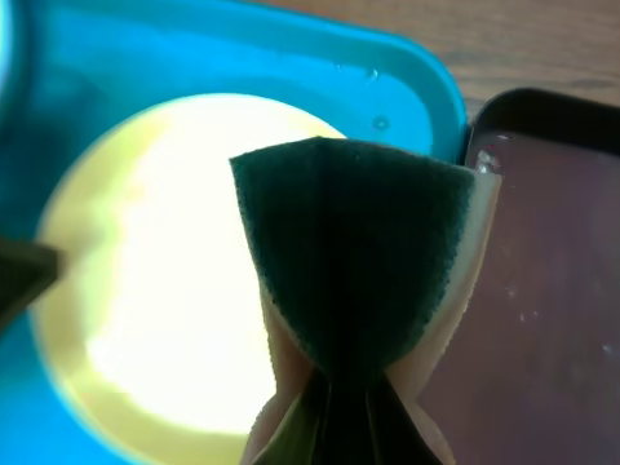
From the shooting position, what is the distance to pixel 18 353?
0.233 meters

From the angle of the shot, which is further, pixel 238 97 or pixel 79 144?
pixel 79 144

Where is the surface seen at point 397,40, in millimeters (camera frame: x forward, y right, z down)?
(202, 43, -94)

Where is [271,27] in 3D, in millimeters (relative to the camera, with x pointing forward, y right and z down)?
(215, -19, -104)

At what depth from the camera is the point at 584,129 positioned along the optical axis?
193 mm

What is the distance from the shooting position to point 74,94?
234mm

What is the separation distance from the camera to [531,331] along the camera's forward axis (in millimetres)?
206

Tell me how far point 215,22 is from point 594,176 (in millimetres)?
212

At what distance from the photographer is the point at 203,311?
0.221 meters

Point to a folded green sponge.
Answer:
(350, 246)

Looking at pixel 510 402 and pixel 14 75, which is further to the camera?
pixel 14 75

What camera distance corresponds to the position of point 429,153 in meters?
0.211

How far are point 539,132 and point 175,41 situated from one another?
0.646ft

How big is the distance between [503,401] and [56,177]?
0.859ft

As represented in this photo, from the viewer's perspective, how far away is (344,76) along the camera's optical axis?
0.718 ft

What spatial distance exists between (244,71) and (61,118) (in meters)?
0.101

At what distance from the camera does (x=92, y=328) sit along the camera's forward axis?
0.740 ft
